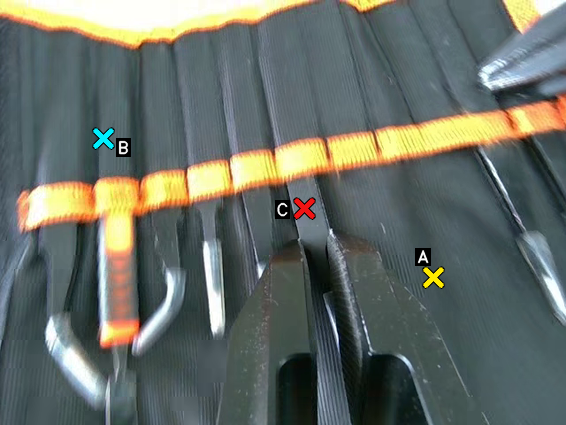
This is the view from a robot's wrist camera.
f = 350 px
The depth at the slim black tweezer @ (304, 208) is 0.101 m.
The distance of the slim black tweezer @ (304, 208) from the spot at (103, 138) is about 0.068 m.
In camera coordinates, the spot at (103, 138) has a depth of 0.111 m.
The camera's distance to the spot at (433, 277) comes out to 0.096 m.
